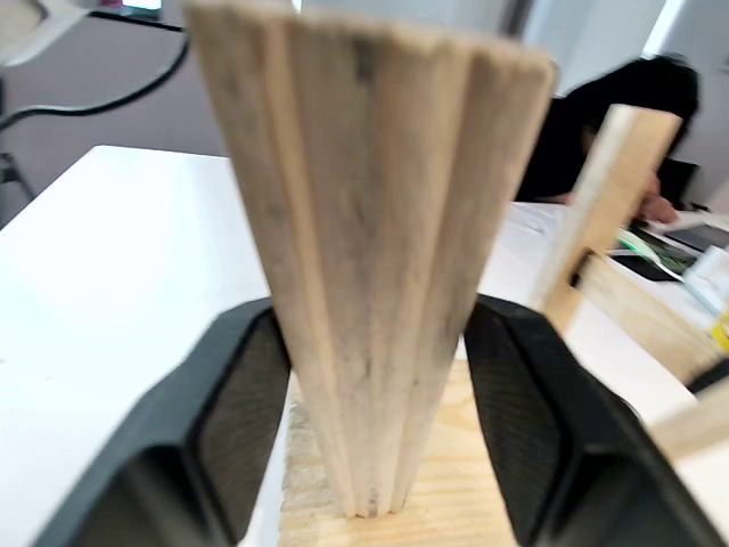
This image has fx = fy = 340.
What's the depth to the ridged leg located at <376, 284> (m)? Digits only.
0.064
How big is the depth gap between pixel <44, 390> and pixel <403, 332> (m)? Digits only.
0.151
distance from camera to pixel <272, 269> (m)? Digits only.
0.064
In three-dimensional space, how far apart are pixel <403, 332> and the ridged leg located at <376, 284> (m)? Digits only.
0.015
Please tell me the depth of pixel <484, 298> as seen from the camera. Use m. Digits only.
0.084
